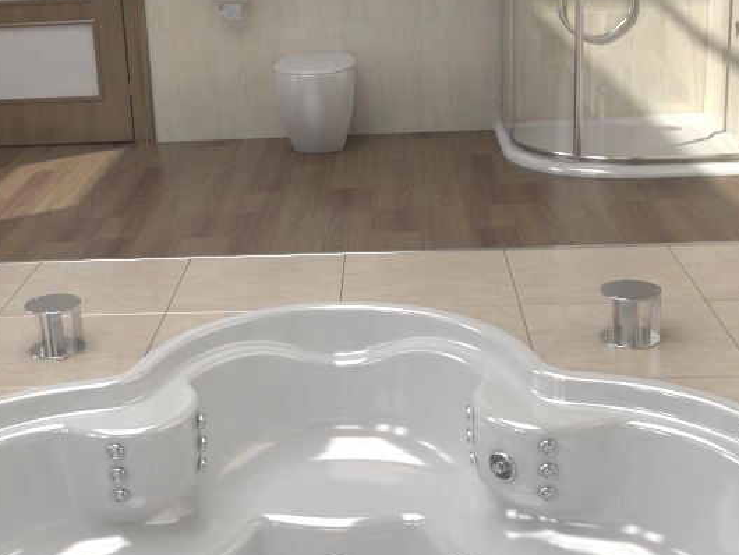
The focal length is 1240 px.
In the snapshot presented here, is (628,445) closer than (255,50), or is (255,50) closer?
(628,445)

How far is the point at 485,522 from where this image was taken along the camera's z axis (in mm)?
3134

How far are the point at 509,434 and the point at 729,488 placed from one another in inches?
19.1

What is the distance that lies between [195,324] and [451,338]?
0.70 metres

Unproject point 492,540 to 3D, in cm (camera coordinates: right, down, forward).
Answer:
(30, 64, 307)

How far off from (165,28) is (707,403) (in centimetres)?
336

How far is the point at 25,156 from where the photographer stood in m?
5.43

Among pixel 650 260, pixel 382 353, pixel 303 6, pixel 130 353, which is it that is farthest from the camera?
pixel 303 6

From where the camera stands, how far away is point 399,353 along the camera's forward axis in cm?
342

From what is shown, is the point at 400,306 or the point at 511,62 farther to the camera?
the point at 511,62

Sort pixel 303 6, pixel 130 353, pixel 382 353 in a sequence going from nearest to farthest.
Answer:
pixel 130 353, pixel 382 353, pixel 303 6

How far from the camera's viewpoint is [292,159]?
17.0ft

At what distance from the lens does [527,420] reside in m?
2.92

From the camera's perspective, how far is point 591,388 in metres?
2.97

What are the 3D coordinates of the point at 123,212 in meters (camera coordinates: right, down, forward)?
(-0.91, -0.24, 4.51)

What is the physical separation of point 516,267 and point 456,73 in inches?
74.6

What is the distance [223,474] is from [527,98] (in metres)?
2.22

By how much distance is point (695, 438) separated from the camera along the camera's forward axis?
2.83 metres

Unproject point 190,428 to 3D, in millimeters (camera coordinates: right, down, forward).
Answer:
(-439, 370, 3018)

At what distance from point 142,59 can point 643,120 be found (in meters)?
2.21

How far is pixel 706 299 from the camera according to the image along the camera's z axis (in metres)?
3.49

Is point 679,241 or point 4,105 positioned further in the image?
point 4,105

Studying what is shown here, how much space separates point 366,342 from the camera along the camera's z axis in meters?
3.49
